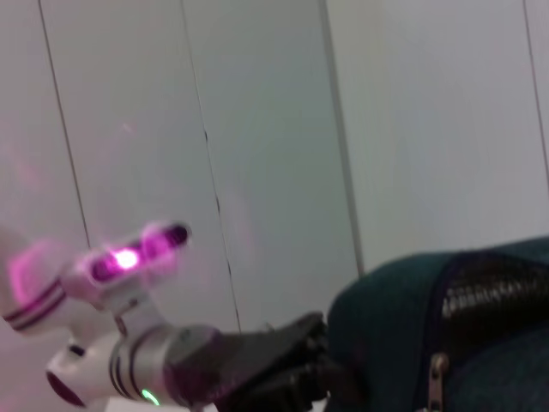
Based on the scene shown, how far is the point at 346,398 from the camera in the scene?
251 millimetres

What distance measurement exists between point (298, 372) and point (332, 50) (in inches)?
41.45

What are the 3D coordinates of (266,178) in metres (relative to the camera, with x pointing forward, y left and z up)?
(1.243, 0.033, 0.071)

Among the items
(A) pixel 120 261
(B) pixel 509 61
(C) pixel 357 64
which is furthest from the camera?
(C) pixel 357 64

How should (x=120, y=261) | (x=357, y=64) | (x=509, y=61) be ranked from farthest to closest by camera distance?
(x=357, y=64) → (x=509, y=61) → (x=120, y=261)

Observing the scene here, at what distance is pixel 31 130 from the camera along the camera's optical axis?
46.59 inches

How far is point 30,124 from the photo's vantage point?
1180 millimetres

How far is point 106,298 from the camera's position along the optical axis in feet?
1.25

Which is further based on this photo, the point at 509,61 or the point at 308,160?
the point at 308,160

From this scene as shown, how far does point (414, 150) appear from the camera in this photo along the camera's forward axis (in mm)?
917

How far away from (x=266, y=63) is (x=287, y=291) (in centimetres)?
55.8

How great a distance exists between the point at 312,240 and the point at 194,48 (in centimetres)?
53.1

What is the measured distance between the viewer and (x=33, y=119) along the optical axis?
3.869 feet

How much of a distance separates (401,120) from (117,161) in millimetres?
659

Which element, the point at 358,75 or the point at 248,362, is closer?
the point at 248,362

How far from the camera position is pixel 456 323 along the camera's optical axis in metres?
0.22

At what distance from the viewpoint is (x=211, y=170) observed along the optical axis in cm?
122.9

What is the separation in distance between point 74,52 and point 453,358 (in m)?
1.15

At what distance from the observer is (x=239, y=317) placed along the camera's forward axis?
131.0cm

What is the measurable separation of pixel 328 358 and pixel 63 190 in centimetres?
109.2

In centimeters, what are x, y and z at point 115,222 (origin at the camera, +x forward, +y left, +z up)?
(123.9, 39.2, -3.6)

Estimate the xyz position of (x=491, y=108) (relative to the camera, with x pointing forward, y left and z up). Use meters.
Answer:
(0.686, -0.276, 0.130)

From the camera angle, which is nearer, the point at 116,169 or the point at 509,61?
the point at 509,61
